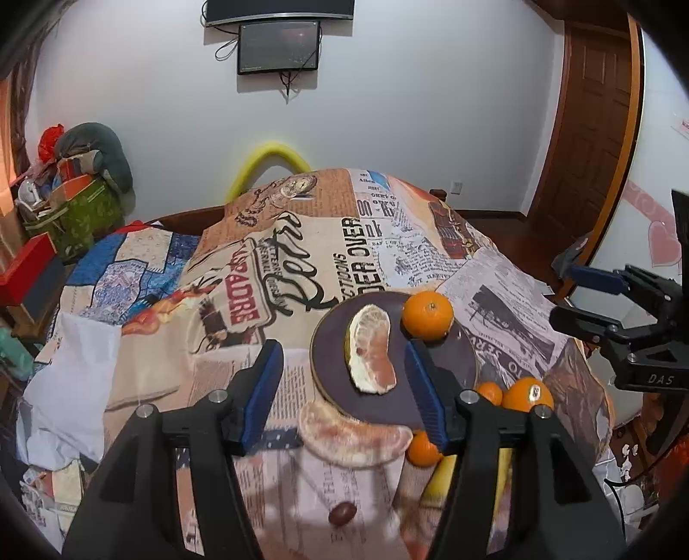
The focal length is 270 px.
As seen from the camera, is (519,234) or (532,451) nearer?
(532,451)

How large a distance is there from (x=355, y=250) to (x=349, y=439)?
347mm

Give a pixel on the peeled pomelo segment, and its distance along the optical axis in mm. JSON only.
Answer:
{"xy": [373, 349], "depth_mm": 282}

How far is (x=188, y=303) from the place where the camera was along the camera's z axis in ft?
1.06

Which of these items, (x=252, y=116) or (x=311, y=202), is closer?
(x=311, y=202)

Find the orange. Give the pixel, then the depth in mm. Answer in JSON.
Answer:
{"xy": [427, 314], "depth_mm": 294}

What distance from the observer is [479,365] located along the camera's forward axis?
281mm

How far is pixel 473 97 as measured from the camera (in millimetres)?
1279

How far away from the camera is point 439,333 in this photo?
294 mm

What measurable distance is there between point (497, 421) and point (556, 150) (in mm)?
2419

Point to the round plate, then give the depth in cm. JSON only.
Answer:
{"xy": [457, 358], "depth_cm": 28.7}

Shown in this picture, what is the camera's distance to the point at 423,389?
83 mm

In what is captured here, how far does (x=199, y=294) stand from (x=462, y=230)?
0.59 metres

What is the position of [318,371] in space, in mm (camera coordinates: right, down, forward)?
(-27, 96, 260)

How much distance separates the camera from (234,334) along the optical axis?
29.0cm

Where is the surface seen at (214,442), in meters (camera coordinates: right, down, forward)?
(-0.035, 0.044, 0.055)

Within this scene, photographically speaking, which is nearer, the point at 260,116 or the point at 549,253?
the point at 260,116

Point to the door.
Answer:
(590,111)

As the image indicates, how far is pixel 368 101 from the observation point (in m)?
1.22

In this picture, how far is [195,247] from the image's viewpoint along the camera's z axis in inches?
30.80

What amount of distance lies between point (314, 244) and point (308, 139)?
107.2 centimetres
